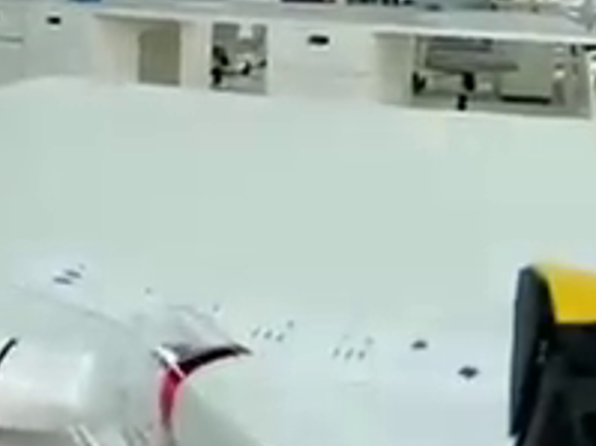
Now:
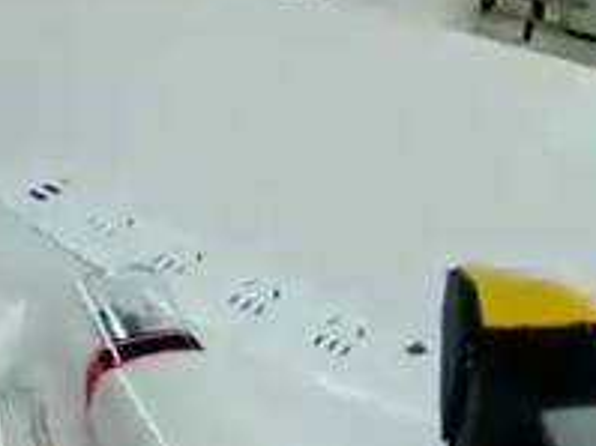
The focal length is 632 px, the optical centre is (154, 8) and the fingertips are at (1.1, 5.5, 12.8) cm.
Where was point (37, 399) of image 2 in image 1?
[124, 422]
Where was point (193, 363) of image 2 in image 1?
[246, 365]
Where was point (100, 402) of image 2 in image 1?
[180, 411]
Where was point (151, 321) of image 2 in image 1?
[199, 343]
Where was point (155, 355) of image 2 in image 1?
[213, 363]
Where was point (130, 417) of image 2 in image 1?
[211, 413]
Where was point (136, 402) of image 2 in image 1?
[212, 401]
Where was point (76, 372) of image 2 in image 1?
[150, 398]
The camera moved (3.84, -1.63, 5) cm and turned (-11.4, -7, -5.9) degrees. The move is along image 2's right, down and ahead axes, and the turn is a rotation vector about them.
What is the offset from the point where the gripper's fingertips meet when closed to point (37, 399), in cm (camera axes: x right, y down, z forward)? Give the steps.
In image 1: (124, 422)
Lens distortion: large, but it has little effect on this depth
With the camera's turn undone = (124, 422) rotated by (11.4, 7, 5.9) degrees = (168, 260)
Shift in y = 260 - 399 = -139 px
Pixels from centre = 260 - 8 = 252 px
Depth = (focal length * move down - pixels from centre * move ahead) / shift = (632 * (-1.63) - 252 * 5) / (-139) = (-1030.16 - 1260) / (-139) = -2290.16 / (-139) = 16.5 cm
Right of the camera ~ -3.6 cm
Down from the camera ~ 12.1 cm
From the fingertips = (right, down, depth) - fingertips = (-3.6, 12.1, 16.5) - (1.1, 5.5, 12.8) = (-4.7, 6.6, 3.7) cm
Between the fingers? no
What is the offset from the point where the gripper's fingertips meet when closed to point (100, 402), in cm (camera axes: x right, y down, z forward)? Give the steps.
In image 1: (180, 411)
Lens distortion: large, but it has little effect on this depth
With the camera's turn undone = (180, 411) rotated by (11.4, 7, 5.9) degrees = (220, 259)
Shift in y = 259 - 402 = -143 px
Pixels from centre = 259 - 8 = 251 px
Depth = (focal length * move down - pixels from centre * move ahead) / shift = (632 * (-1.63) - 251 * 5) / (-143) = (-1030.16 - 1255) / (-143) = -2285.16 / (-143) = 16.0 cm
Right of the camera ~ -1.6 cm
Down from the camera ~ 11.7 cm
From the fingertips = (right, down, depth) - fingertips = (-1.6, 11.7, 16.0) - (1.1, 5.5, 12.8) = (-2.7, 6.2, 3.2) cm
Between the fingers? no
